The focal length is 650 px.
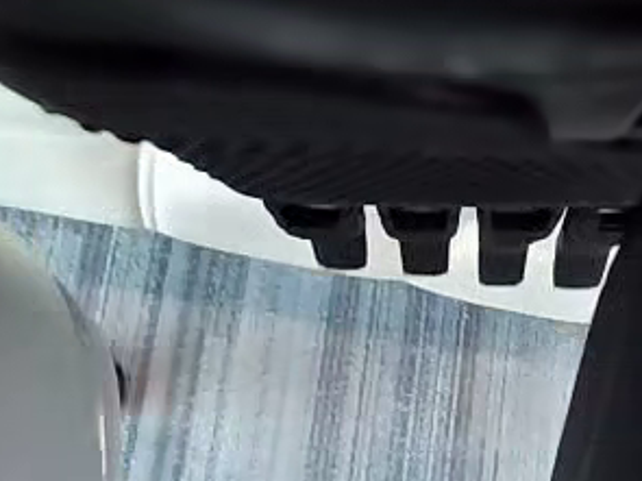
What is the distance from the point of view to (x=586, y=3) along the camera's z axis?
45 millimetres

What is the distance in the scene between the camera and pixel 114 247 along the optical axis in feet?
2.029

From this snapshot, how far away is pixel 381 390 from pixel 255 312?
0.136 m

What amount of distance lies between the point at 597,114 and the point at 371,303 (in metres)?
0.583

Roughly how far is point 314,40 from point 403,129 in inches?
0.42

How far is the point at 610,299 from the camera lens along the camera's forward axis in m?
0.059

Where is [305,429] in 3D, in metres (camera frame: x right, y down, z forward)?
(-0.016, 0.173, 0.595)

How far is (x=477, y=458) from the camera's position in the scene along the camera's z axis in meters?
0.601

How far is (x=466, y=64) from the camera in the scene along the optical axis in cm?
5.1

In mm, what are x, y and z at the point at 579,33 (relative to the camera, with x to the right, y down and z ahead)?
(19, -15, 47)

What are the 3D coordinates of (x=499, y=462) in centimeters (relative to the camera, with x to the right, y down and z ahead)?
(17.2, 21.9, 60.1)

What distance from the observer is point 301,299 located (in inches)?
24.61

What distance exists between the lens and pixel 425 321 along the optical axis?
63.1 centimetres

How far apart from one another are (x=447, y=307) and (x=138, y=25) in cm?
60.1

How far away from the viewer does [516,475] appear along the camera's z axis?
1.967 ft

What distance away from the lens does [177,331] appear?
1.997ft

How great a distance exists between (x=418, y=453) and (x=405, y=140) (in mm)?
584
